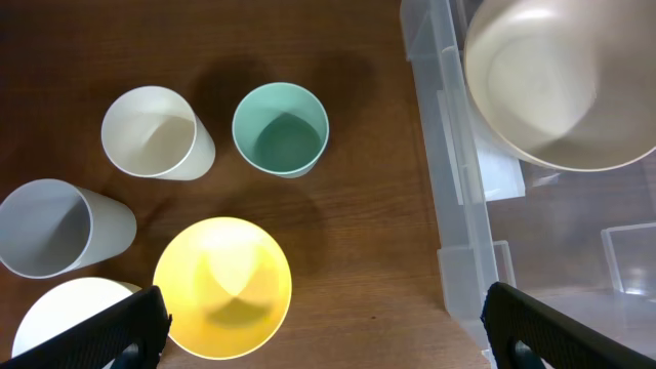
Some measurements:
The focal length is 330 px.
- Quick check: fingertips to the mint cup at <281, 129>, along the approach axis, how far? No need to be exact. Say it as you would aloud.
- two hundred seventy millimetres
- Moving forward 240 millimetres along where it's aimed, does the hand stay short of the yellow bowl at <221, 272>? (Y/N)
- N
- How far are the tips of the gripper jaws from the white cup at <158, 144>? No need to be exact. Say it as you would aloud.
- three hundred one millimetres
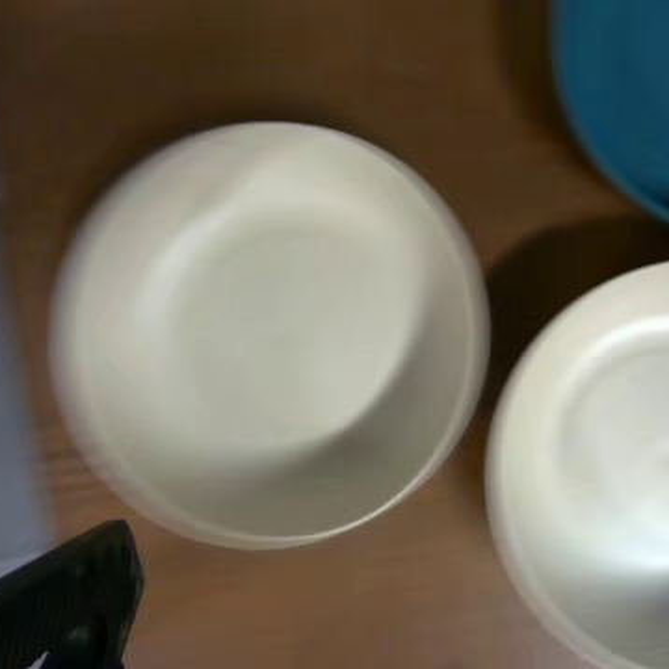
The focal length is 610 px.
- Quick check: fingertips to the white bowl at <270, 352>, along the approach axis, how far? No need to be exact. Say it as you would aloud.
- two hundred twenty-four millimetres
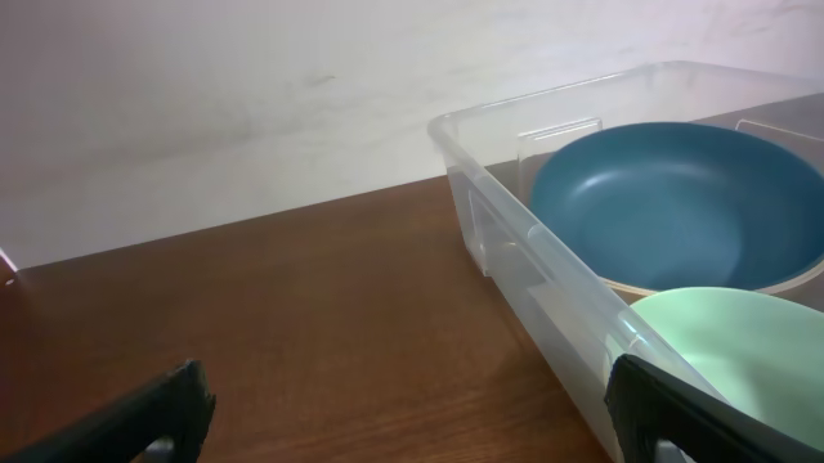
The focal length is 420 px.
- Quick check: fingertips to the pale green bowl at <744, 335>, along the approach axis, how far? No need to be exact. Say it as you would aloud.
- one hundred thirteen millimetres
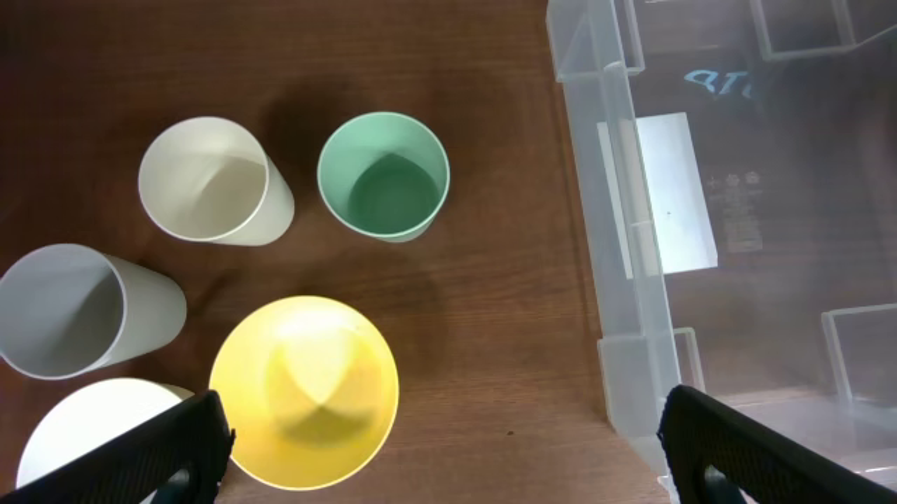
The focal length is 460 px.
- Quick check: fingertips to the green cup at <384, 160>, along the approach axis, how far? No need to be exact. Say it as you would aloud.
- two hundred fifty-eight millimetres
